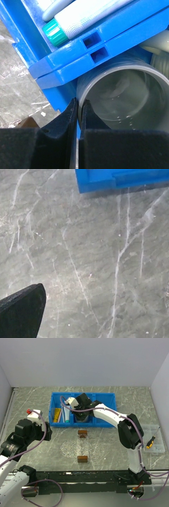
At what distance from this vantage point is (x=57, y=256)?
349 millimetres

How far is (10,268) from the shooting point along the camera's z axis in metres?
0.351

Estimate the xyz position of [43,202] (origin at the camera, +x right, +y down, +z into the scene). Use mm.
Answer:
(-50, -64, 361)

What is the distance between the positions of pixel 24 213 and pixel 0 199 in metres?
0.035

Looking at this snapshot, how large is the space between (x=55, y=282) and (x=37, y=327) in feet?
0.653

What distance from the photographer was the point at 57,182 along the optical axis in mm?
364

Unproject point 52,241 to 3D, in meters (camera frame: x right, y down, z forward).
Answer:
(-0.038, -0.014, 0.352)

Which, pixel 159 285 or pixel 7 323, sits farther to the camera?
pixel 159 285

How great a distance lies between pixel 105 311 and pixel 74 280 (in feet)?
0.175

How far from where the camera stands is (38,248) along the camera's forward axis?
35.2cm

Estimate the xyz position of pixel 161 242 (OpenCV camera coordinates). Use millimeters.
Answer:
(99, -14, 344)

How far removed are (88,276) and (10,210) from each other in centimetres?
12.7

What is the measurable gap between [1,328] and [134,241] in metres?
0.259

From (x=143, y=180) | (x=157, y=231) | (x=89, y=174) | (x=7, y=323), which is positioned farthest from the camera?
(x=157, y=231)

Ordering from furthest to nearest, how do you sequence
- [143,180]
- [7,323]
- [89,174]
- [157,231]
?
1. [157,231]
2. [143,180]
3. [89,174]
4. [7,323]

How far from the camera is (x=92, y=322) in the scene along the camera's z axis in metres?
0.335

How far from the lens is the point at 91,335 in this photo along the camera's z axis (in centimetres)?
33.3

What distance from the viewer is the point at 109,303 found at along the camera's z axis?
337 millimetres

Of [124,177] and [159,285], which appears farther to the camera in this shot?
[159,285]

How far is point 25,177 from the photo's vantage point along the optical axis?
0.367 m

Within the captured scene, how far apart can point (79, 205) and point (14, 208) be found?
81mm

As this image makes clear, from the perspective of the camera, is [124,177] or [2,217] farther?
[2,217]

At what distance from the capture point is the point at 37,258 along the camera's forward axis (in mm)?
350
